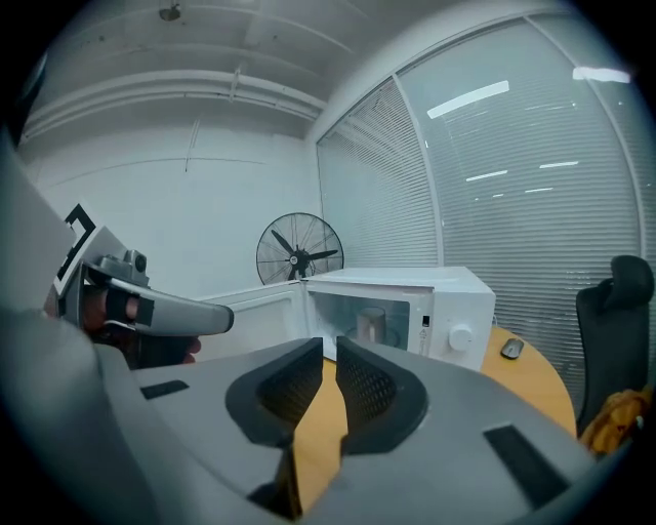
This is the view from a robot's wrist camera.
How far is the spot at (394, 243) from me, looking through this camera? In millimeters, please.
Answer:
961 mm
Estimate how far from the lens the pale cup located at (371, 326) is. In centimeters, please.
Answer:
37.8 cm
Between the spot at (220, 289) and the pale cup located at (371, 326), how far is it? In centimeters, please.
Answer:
141.4 cm
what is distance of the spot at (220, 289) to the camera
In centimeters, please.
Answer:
125.1 cm
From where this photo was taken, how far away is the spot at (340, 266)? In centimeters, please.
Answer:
119.8 cm
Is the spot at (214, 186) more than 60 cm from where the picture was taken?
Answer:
yes
